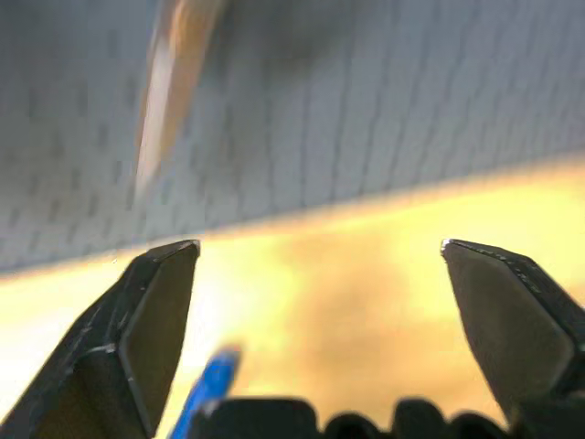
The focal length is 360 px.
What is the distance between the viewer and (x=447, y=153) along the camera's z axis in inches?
10.58

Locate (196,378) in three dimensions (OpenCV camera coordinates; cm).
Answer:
(-6.0, 9.7, 22.3)

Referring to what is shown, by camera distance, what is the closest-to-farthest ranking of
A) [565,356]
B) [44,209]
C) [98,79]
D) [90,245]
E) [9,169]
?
[565,356], [98,79], [9,169], [44,209], [90,245]

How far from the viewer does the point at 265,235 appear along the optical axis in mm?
281

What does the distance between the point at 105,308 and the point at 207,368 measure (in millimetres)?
170

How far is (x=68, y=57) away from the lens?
0.536ft

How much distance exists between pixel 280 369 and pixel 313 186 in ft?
0.412

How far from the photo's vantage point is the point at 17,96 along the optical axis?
0.171 m

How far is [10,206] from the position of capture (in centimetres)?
21.9

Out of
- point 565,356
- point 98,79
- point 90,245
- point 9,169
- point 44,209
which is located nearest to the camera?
point 565,356

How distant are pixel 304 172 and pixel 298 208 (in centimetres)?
3.6

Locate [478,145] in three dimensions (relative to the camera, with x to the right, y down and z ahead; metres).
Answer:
(0.141, -0.058, 0.271)

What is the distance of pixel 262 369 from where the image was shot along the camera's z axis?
0.224 meters

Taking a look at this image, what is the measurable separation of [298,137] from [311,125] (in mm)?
11

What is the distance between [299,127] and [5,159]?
0.542 ft

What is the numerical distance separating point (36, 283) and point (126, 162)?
13.6 cm

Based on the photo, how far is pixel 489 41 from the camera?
0.208 meters

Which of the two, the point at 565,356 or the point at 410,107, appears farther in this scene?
the point at 410,107

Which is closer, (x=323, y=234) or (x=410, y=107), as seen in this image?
(x=410, y=107)

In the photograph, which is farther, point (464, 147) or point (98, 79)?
point (464, 147)

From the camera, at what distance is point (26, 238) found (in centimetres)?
24.1

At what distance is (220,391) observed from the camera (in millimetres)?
208

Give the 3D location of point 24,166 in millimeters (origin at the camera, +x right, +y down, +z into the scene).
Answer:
(-152, -32, 201)
